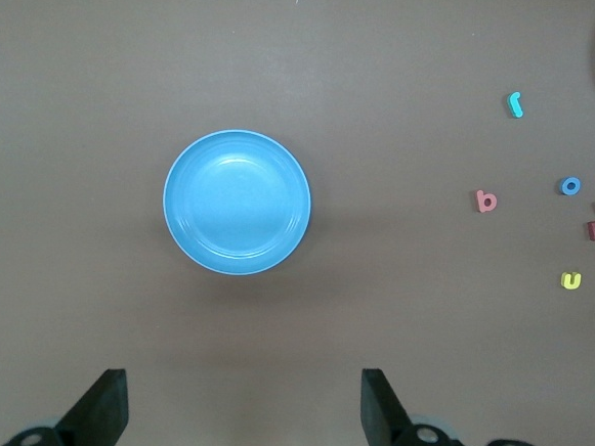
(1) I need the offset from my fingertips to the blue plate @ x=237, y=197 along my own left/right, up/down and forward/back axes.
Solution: For the tool tip to get to the blue plate @ x=237, y=197, move it 3.6 cm left, 6.9 cm up and 38.9 cm forward.
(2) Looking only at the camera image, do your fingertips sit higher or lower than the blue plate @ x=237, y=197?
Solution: The fingertips are lower in the camera image.
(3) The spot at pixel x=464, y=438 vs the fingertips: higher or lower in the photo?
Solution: The spot at pixel x=464, y=438 is lower in the photo.
